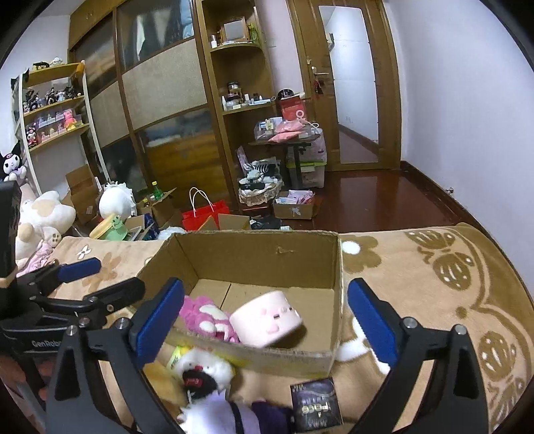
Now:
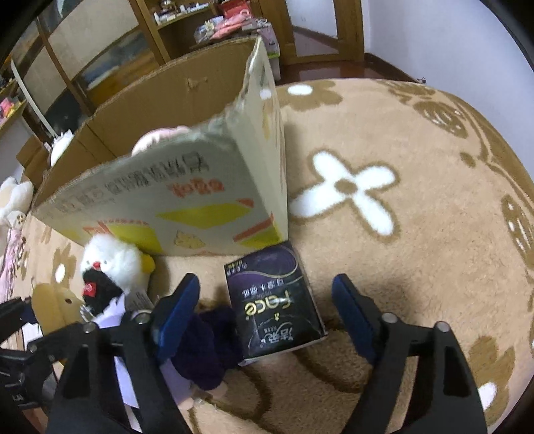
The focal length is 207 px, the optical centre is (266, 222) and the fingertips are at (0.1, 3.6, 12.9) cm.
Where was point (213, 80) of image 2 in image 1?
[298, 254]
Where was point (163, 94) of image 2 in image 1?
[256, 249]
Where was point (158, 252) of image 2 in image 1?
[240, 366]
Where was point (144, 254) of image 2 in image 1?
[233, 367]
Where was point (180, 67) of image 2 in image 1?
[274, 236]
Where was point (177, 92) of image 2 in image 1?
[267, 251]
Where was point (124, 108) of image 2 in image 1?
[218, 243]
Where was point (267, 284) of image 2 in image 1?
[316, 398]
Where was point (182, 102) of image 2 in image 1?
[269, 259]
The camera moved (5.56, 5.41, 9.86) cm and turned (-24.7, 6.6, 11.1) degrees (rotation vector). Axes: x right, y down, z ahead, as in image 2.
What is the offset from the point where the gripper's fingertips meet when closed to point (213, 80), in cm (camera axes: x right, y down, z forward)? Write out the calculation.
Match in image 1: (298, 254)
Lens distortion: too large to triangulate
Depth ~ 15.4 cm
Right of the camera ~ -4.9 cm
Down from the camera ~ -13.2 cm
From the fingertips = (right, down, depth) - fingertips = (-4.9, -13.2, 15.4) - (0.1, 3.6, 12.9) = (-5.0, -16.8, 2.5) cm
Between the fingers? no
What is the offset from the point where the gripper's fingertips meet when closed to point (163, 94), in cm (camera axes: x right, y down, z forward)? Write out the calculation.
Match in image 1: (256, 249)
Lens distortion: too large to triangulate
Depth ~ 16.1 cm
Right of the camera ~ -10.4 cm
Down from the camera ~ -12.9 cm
From the fingertips = (right, down, depth) - fingertips = (-10.4, -12.9, 16.1) - (0.1, 3.6, 12.9) = (-10.5, -16.5, 3.2) cm
Between the fingers? no
